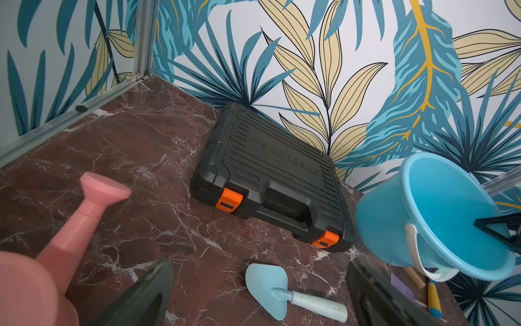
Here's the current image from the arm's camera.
Measure how far the black case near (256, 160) is from the gripper's fingertips. (in centimetres) Roughly is fine.
Answer: Roughly 29cm
